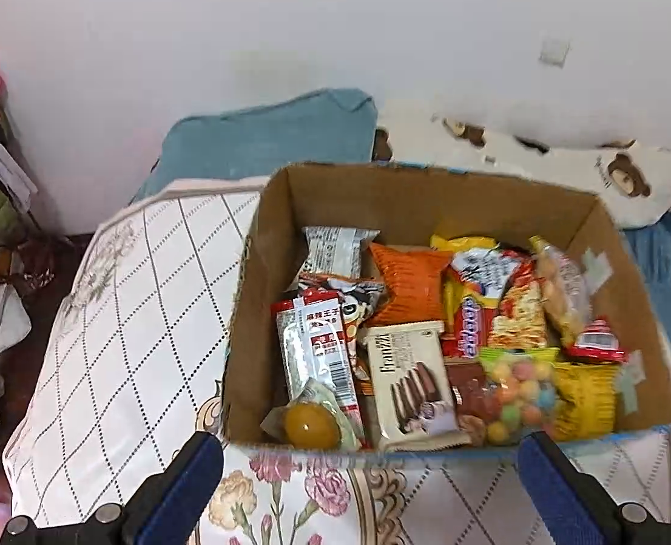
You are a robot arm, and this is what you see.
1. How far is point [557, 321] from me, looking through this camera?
28.7 cm
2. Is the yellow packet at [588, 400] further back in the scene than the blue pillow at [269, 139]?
Nope
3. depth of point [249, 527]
24.4 cm
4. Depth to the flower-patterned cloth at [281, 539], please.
24.0 cm
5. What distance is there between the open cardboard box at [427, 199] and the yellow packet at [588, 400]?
23.4 cm
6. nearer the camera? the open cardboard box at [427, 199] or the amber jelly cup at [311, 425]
The amber jelly cup
